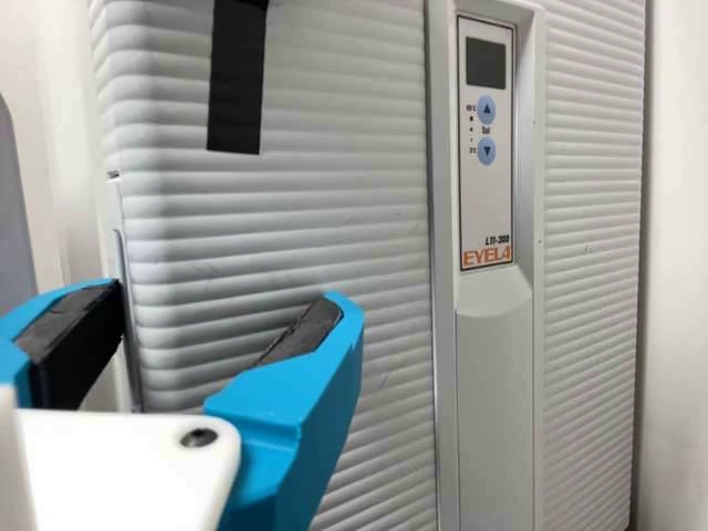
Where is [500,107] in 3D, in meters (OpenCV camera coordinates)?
(0.065, -0.069, 0.221)

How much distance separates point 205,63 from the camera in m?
0.153

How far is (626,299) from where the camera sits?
0.923ft

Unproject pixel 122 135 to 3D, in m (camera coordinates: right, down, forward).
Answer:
(-0.069, -0.038, 0.149)

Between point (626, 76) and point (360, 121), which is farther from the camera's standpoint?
point (626, 76)

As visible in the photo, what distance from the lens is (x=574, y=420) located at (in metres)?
0.265

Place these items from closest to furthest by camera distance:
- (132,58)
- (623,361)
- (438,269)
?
(132,58)
(438,269)
(623,361)

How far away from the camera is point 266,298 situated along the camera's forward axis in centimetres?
17.2

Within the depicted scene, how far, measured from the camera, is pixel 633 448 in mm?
315

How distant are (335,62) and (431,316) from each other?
0.350ft

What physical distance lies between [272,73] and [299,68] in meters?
0.010

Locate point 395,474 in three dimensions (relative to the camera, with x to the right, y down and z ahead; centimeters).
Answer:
(1.7, 8.7, 20.8)

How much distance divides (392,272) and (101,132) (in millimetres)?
113

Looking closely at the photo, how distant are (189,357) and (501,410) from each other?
148mm

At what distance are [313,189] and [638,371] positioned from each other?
0.812ft

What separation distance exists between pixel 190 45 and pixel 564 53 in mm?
173

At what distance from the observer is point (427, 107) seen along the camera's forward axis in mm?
199

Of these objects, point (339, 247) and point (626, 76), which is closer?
point (339, 247)

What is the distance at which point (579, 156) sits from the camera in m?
0.248

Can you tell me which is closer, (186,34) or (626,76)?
(186,34)

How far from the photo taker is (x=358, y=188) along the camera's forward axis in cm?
18.6

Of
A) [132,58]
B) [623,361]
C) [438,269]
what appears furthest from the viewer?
[623,361]

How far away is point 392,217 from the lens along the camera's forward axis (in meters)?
0.195
